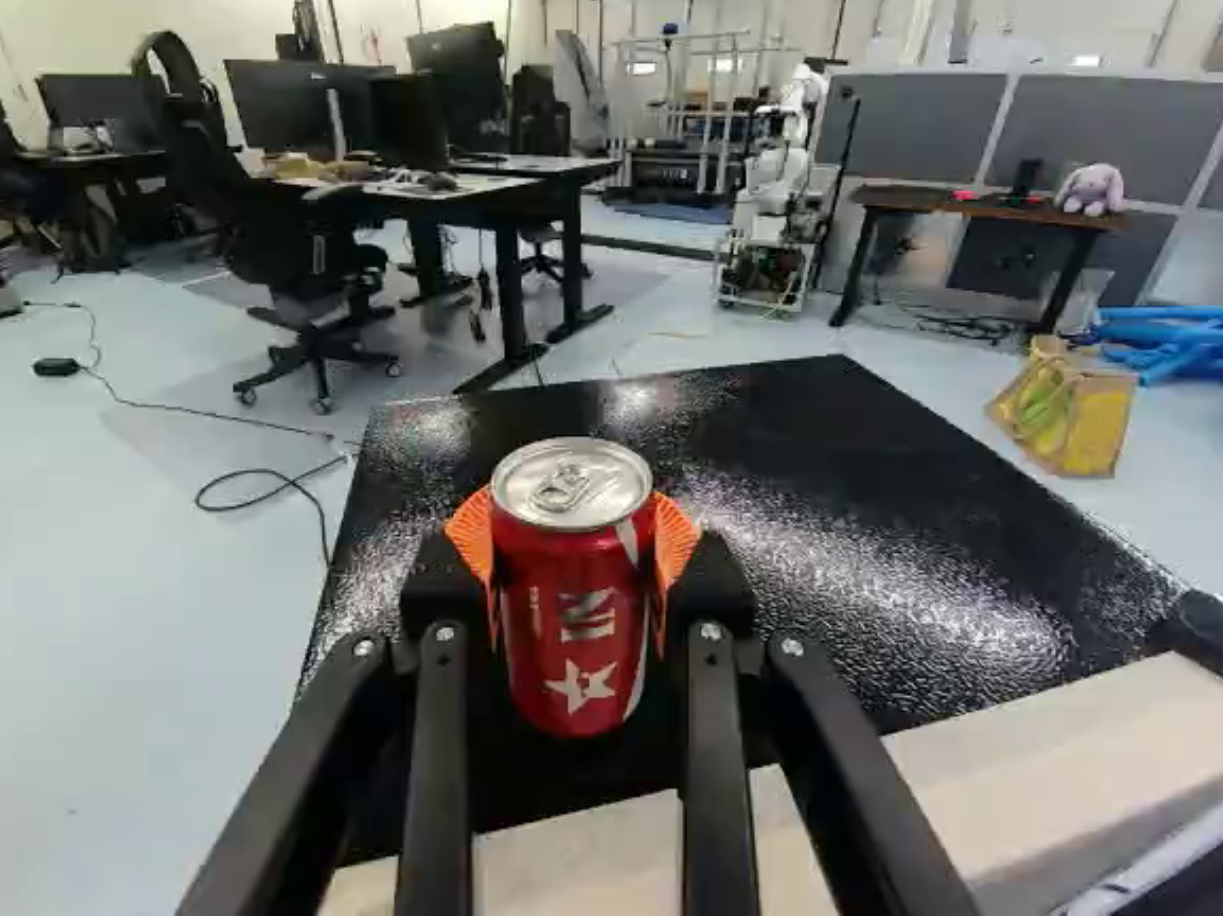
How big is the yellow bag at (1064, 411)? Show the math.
Physical size ~ 36.4 cm
Edge pixels: (1039, 464), (1088, 362)
Apparent size = sqrt((1088 - 1039)**2 + (464 - 362)**2) = 113 px
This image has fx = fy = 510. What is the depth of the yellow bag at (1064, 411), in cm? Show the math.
Distance from the camera = focal length * physical size / apparent size = 510 * 36.4 / 113 = 164.3 cm
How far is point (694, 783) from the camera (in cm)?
9.3
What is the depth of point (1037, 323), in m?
2.62
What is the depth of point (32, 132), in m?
3.84
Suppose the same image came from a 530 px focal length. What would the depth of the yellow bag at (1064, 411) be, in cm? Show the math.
Distance from the camera = focal length * physical size / apparent size = 530 * 36.4 / 113 = 170.7 cm
